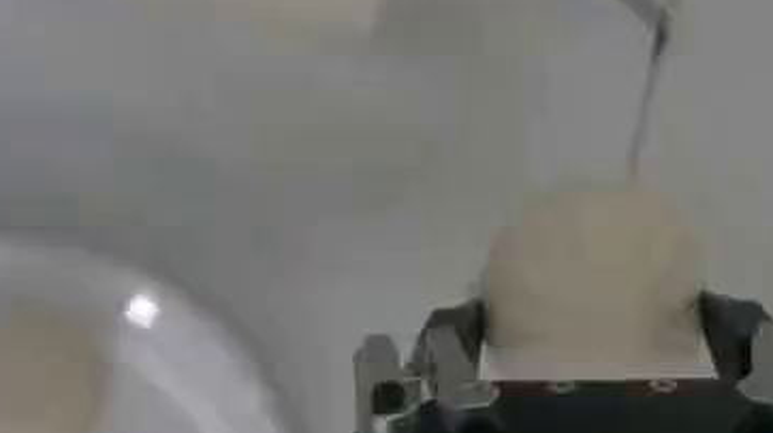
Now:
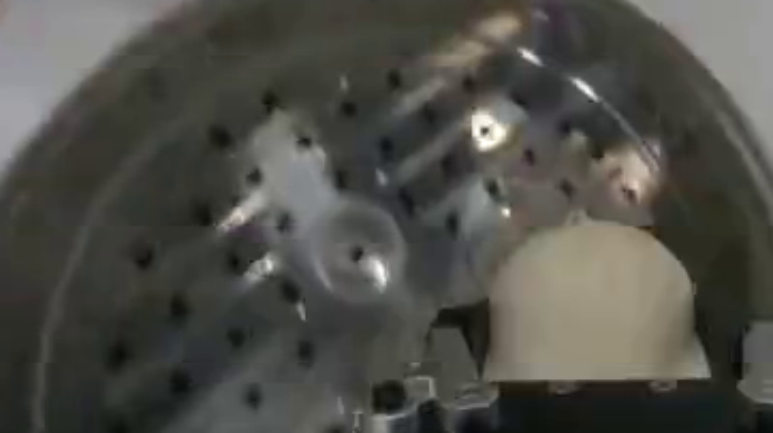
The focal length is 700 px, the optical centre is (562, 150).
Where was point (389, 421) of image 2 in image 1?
on the gripper
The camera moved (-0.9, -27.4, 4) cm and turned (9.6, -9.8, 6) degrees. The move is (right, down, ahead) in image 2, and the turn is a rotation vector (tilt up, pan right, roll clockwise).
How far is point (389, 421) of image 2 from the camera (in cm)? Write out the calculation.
Same point in image 1: it moves with the camera, so can't triangulate
Depth by eye ≈ 12.2 cm
